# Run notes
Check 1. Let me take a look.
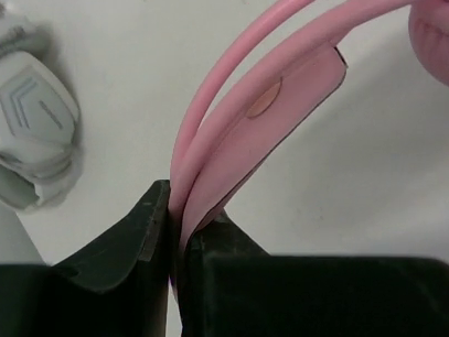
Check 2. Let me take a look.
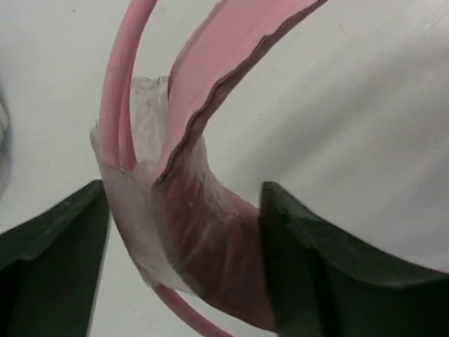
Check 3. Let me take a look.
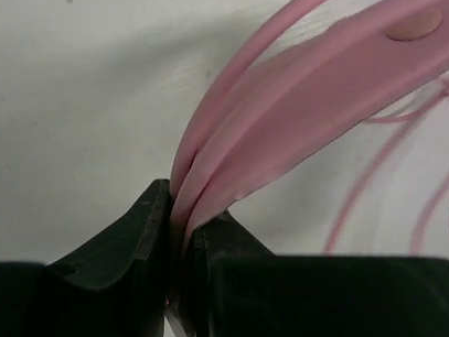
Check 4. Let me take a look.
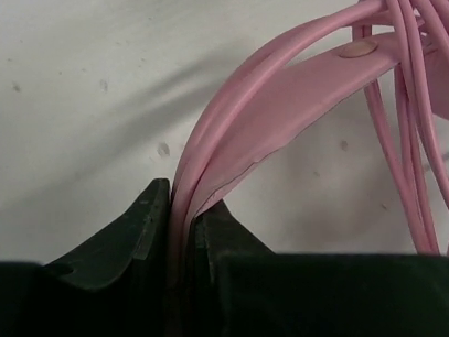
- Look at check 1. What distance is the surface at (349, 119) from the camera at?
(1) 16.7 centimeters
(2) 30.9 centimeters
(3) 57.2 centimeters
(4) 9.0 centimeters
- 2
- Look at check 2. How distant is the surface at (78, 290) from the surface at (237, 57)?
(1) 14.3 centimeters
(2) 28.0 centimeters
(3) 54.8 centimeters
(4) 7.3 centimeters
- 4
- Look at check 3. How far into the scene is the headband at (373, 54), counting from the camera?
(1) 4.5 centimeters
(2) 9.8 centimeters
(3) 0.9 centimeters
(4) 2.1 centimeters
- 2
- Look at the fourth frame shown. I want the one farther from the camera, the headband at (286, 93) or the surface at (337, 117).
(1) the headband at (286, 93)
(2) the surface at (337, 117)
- 2
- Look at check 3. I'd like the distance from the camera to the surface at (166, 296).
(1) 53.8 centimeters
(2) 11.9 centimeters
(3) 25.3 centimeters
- 2
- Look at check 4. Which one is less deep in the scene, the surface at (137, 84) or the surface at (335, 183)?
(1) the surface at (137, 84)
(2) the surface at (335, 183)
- 1
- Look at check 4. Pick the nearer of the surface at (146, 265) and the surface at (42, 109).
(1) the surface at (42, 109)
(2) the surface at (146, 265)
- 2
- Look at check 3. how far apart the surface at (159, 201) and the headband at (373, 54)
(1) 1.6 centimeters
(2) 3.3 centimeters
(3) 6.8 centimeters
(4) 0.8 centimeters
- 3
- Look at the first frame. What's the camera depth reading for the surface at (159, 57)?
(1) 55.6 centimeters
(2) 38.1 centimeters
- 2
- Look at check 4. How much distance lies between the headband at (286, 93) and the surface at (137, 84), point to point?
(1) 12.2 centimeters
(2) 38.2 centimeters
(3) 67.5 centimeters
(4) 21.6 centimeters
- 1
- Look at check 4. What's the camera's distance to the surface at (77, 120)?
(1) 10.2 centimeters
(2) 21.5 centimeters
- 2
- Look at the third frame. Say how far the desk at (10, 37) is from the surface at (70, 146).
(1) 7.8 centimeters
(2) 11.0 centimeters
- 1
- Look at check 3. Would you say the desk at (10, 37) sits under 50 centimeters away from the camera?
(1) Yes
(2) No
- 1
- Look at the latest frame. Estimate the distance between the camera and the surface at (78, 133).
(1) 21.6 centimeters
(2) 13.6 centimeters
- 1
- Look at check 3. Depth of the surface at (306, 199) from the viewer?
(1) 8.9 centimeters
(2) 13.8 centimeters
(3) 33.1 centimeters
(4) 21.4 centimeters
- 3
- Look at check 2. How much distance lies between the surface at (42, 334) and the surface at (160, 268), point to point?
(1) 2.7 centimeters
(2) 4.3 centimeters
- 2
